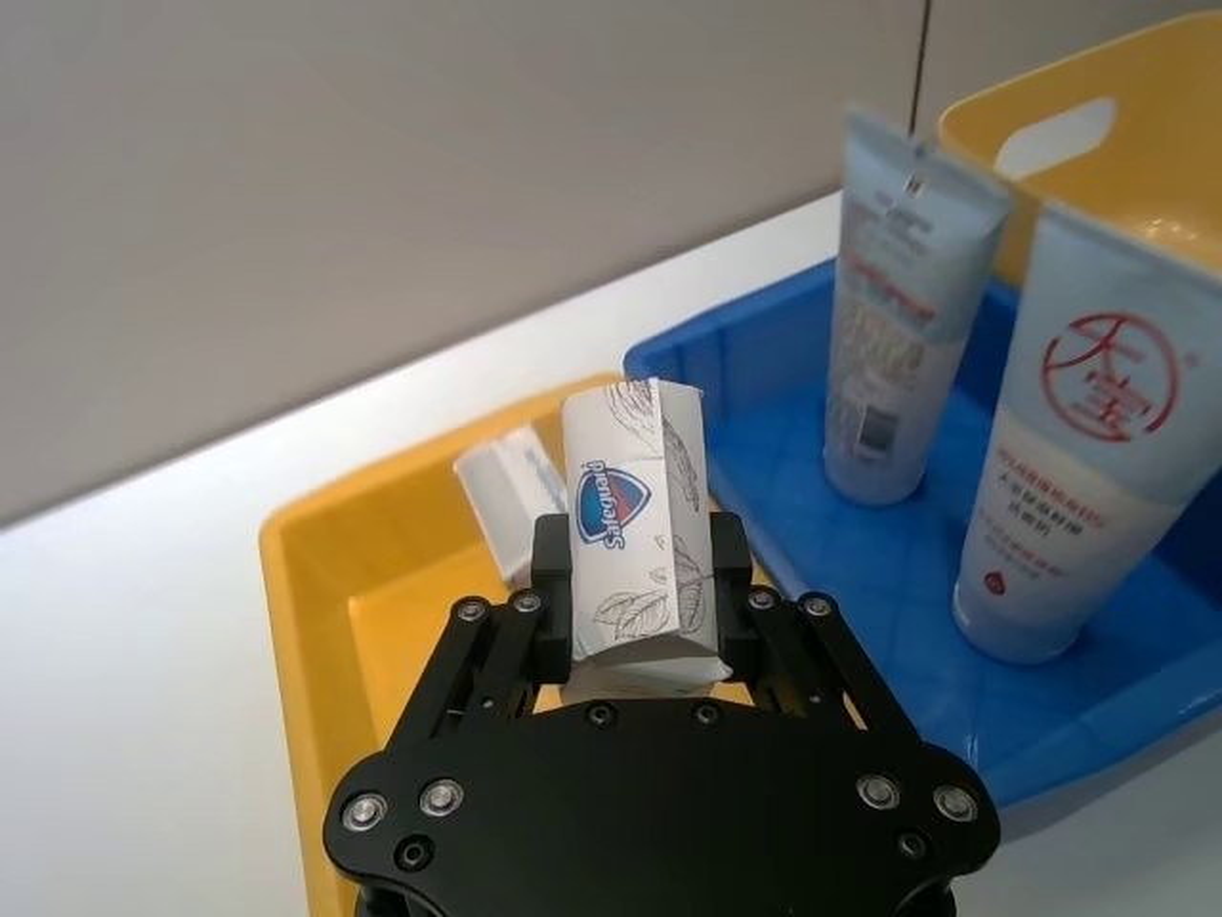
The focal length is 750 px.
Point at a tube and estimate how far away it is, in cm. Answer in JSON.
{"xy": [923, 220], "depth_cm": 24.2}
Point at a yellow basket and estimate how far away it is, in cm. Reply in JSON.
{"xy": [1110, 132], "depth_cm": 44.3}
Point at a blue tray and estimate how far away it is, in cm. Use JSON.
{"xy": [1152, 619], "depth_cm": 31.6}
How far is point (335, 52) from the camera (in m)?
0.354
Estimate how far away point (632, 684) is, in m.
0.159
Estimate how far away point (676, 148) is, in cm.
49.2
